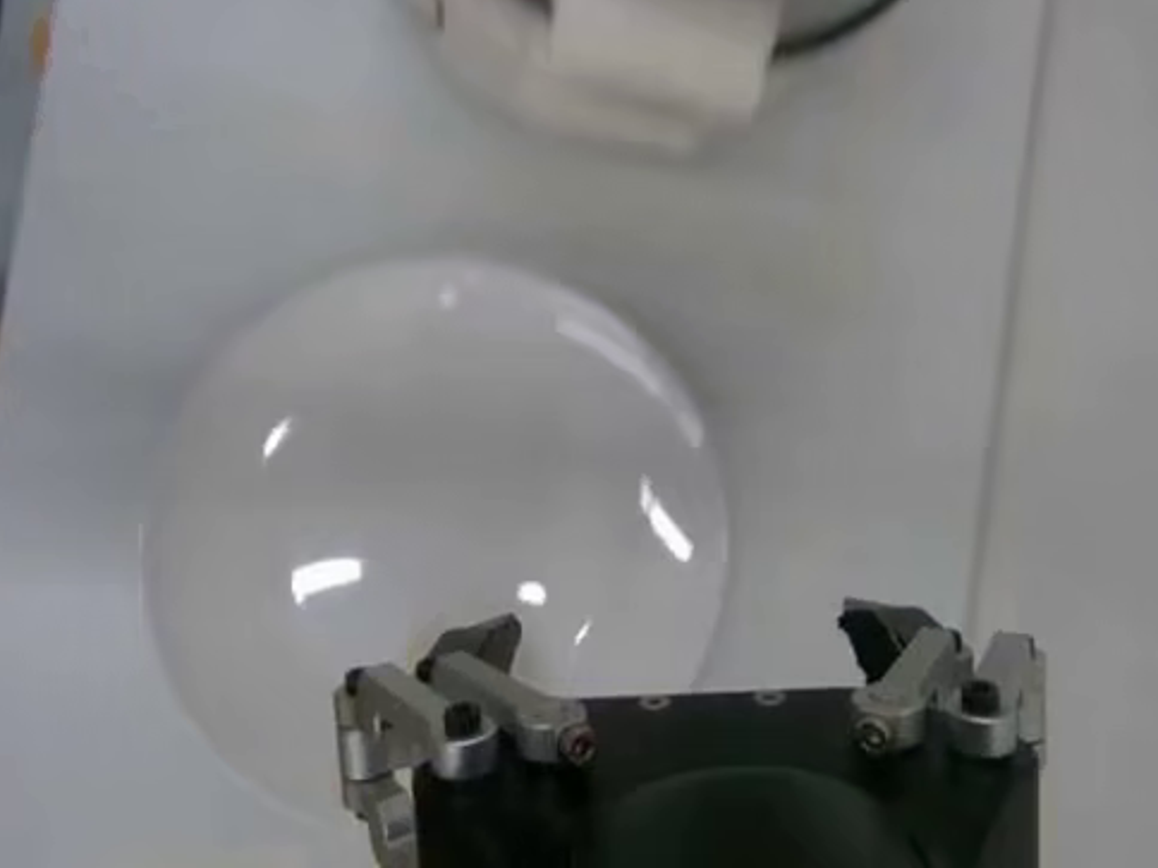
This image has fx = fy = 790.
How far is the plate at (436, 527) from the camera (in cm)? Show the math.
Physical span: about 30.9 cm
Edge pixels: (155, 590), (701, 422)
Span in pixels = sqrt((701 - 155)^2 + (590 - 422)^2) = 571 px
Depth = focal length * physical span / span in pixels = 790 * 30.9 / 571 = 42.8 cm
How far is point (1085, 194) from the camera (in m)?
0.589
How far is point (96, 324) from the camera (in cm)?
40.2
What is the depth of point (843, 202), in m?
0.530
